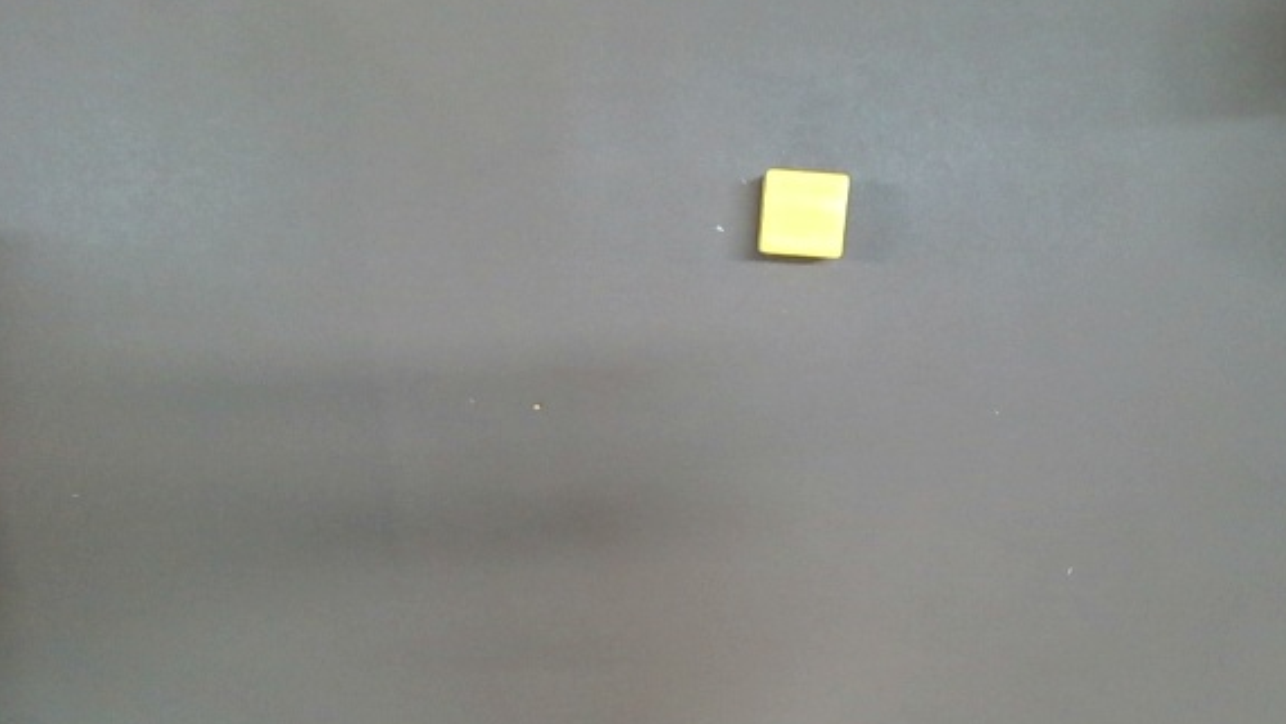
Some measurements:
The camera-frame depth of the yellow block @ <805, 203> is 52.6 centimeters.
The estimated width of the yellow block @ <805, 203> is 5.0 centimeters.
